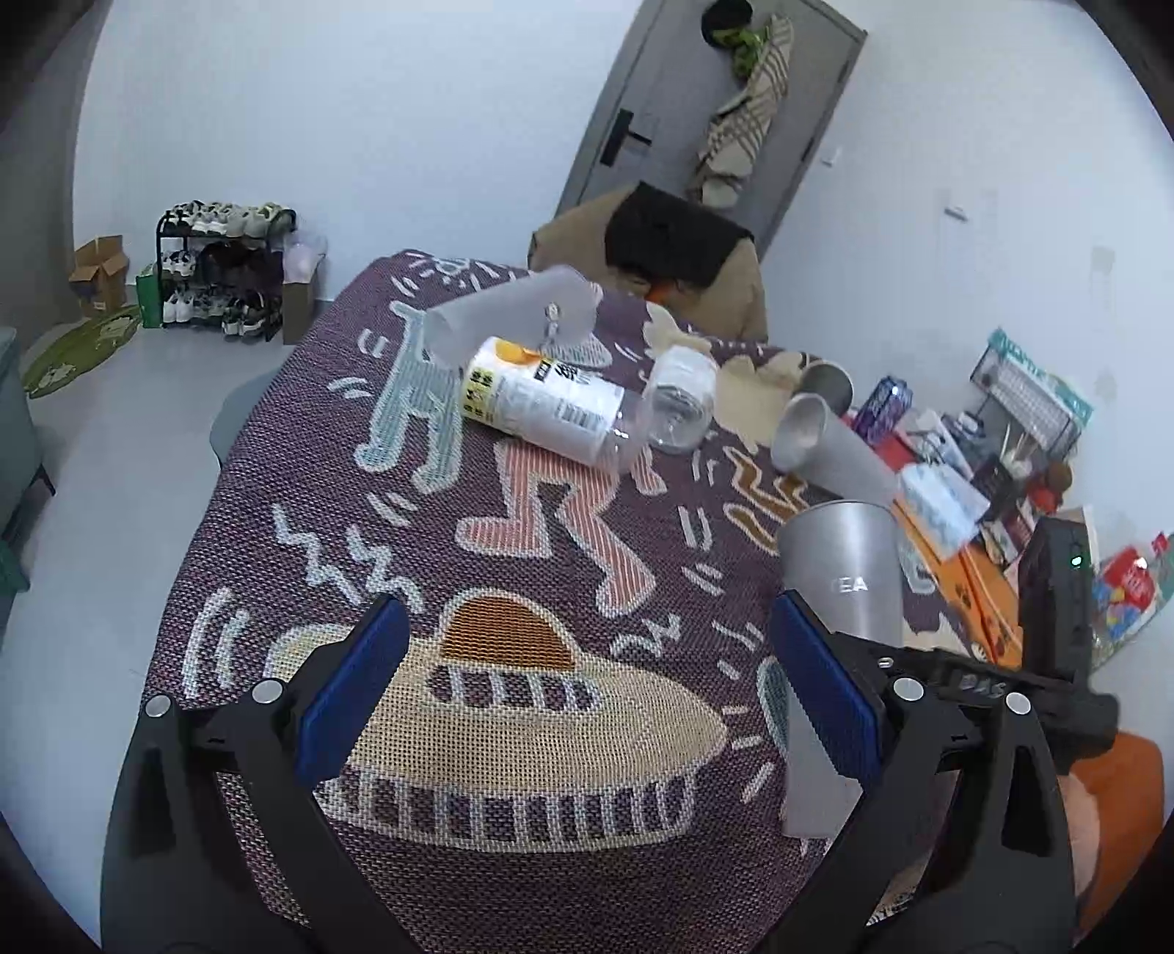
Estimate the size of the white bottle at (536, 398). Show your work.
Real size ≈ 13.6 cm
Edges: (466, 370), (646, 442)
Size in pixels = √((646 - 466)² + (442 - 370)²) = 194 px
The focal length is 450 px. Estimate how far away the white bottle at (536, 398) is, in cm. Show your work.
Distance from the camera = focal length × real size / size in pixels = 450 × 13.6 / 194 = 31.5 cm
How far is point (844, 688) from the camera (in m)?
0.071
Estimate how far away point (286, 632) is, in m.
0.167
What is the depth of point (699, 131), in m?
1.324
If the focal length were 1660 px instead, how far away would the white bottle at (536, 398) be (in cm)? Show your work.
Distance from the camera = focal length × real size / size in pixels = 1660 × 13.6 / 194 = 116.4 cm
